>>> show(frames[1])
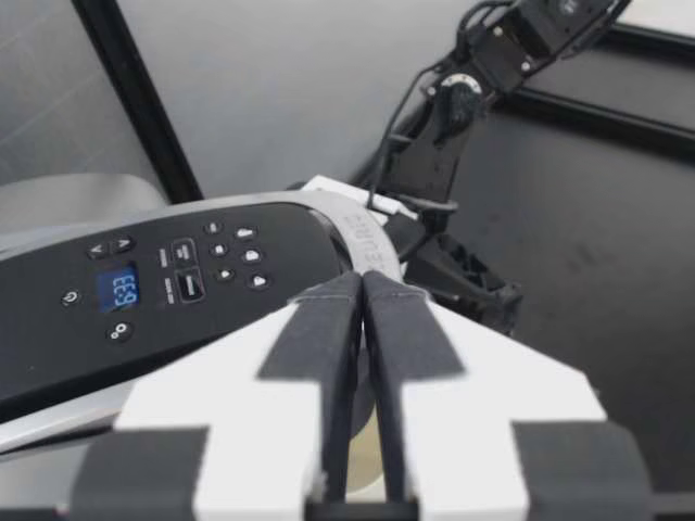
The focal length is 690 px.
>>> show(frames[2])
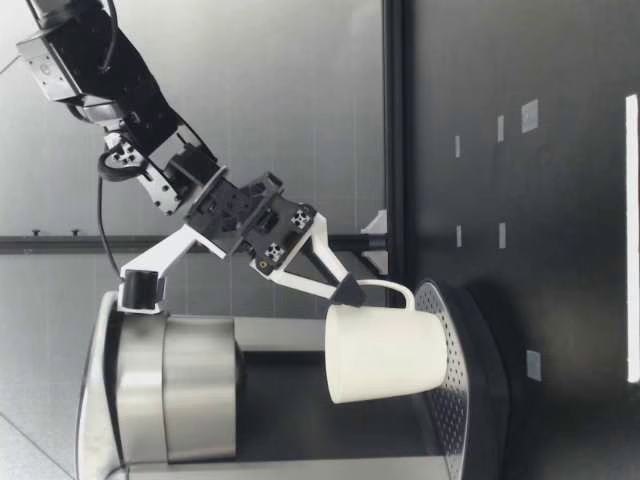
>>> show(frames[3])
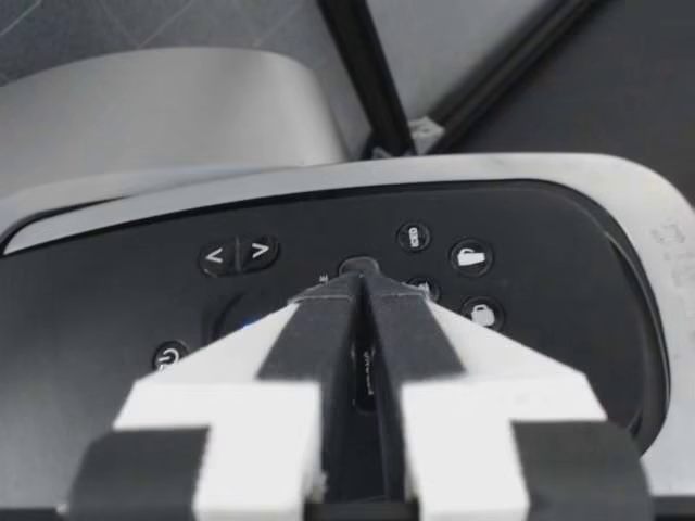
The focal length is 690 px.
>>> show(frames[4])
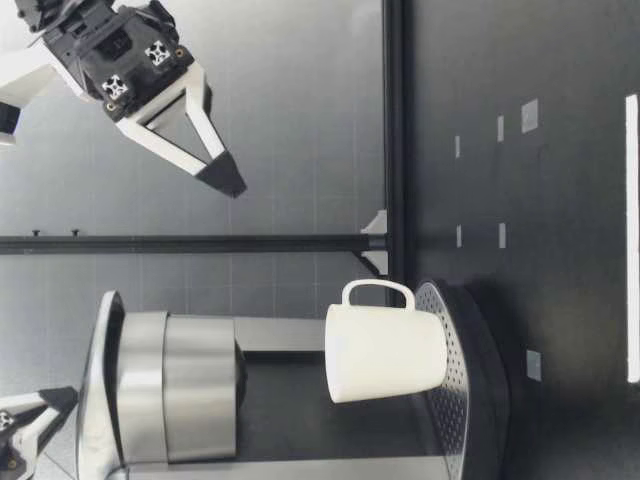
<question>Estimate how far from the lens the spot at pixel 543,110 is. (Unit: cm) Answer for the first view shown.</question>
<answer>77 centimetres.</answer>
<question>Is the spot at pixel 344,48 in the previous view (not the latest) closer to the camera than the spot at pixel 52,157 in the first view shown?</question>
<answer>Yes.</answer>
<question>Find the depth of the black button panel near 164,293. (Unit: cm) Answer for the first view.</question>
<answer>29 centimetres.</answer>
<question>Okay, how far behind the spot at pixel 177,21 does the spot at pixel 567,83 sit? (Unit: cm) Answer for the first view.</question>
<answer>31 centimetres.</answer>
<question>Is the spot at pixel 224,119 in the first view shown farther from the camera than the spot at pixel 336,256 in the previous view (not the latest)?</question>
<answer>Yes.</answer>
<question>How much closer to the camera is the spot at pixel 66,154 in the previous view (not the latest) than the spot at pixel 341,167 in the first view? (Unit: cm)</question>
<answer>51 centimetres.</answer>
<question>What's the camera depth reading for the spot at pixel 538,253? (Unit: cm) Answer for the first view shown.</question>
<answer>65 centimetres.</answer>
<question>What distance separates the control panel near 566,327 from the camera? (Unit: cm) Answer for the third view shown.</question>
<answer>17 centimetres.</answer>
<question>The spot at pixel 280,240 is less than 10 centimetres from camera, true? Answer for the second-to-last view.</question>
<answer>No.</answer>
